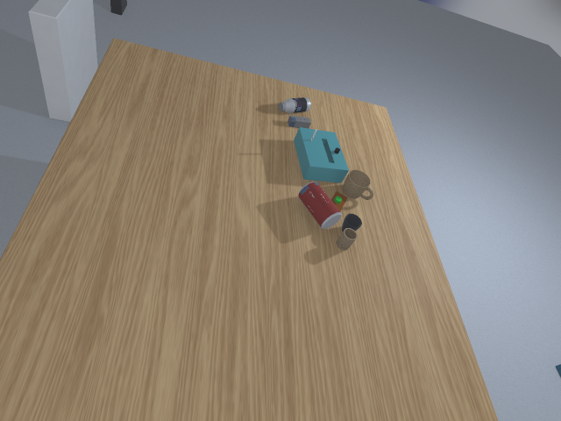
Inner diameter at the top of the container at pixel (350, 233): 32 mm
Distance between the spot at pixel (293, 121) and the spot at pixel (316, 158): 209 mm
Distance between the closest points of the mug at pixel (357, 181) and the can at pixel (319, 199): 100 mm
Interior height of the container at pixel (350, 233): 45 mm
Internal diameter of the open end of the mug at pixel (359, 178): 68 mm
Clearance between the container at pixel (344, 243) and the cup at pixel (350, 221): 11 mm
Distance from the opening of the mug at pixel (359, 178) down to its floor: 58 mm
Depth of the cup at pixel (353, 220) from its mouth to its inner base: 42 mm
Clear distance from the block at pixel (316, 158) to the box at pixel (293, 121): 69 mm
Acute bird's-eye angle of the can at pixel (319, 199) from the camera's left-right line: 57 degrees
